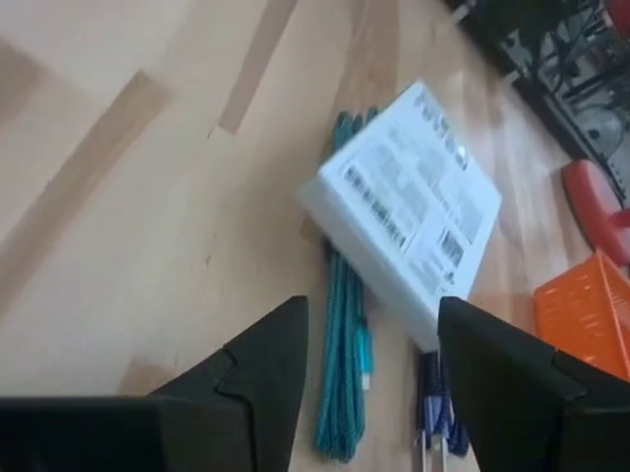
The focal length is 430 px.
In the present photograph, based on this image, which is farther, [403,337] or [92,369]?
[403,337]

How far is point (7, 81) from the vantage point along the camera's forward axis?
131mm

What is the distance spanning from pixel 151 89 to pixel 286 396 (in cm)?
13.2

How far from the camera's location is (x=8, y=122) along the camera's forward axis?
0.417ft

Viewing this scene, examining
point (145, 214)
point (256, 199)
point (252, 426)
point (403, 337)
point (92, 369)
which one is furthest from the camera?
point (403, 337)

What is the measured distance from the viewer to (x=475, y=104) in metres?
0.403

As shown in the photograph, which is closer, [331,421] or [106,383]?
[106,383]

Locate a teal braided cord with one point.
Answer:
(344, 380)

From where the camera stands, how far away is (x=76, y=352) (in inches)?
4.58

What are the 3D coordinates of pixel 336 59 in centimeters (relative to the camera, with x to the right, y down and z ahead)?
(1.4, -10.9, 26.2)

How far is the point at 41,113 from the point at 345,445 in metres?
0.147

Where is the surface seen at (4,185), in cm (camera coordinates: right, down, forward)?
(-8.5, -1.4, 12.0)

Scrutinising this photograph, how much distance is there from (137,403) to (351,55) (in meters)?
0.276

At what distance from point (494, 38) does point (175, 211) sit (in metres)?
0.480

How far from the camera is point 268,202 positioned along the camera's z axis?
0.595 ft

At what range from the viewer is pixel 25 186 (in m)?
0.124

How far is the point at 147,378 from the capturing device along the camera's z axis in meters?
0.125

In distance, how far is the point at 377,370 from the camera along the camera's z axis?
0.187 meters
